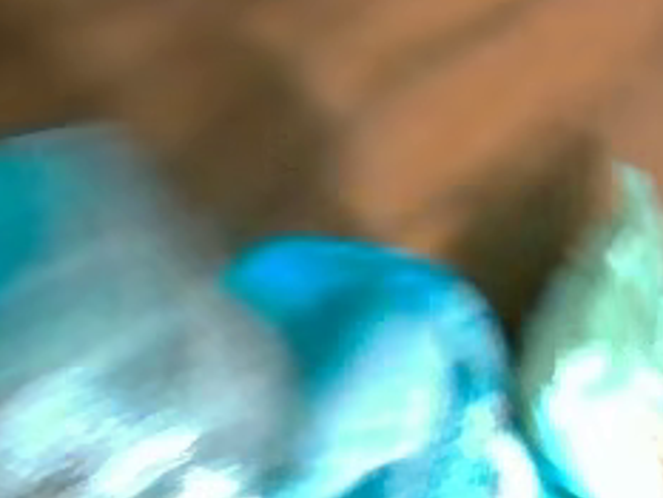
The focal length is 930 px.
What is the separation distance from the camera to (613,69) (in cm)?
25.3

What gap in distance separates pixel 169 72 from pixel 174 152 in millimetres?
10

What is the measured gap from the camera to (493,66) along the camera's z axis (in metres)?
0.20

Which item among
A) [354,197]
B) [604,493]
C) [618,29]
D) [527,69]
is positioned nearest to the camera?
[354,197]

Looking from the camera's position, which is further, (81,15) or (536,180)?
(536,180)

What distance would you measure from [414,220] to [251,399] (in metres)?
0.08

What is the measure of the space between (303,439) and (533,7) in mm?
134

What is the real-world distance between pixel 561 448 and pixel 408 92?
0.07 m

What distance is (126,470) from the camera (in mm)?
92

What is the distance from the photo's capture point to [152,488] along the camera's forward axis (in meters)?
0.10

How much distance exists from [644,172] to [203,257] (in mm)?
202

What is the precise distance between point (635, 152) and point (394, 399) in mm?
192

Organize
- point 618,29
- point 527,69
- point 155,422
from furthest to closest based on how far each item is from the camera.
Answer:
point 618,29, point 527,69, point 155,422

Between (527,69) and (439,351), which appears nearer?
(439,351)

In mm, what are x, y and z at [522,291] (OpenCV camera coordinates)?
(47, 11, 227)

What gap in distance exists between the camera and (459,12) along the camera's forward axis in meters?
0.18

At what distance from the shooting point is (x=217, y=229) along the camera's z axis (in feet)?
0.44

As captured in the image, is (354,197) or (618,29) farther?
(618,29)

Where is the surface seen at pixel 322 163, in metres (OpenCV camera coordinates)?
(-0.001, -0.014, 0.152)

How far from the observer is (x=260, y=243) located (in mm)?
141

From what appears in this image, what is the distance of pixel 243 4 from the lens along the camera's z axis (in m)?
0.13

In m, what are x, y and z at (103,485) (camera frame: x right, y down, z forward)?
(-0.023, 0.024, 0.092)

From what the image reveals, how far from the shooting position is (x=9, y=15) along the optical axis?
101 mm
